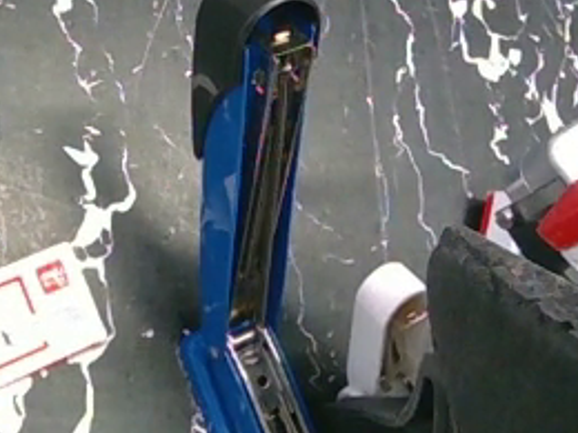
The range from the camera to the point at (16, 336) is 32 centimetres.
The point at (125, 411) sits 35 centimetres from the camera.
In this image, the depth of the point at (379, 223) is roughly 40 centimetres.
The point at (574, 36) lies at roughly 46 centimetres from the camera.
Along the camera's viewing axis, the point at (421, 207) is 41 centimetres out.
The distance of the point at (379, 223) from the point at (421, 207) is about 2 centimetres.
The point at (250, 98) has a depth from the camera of 26 centimetres.
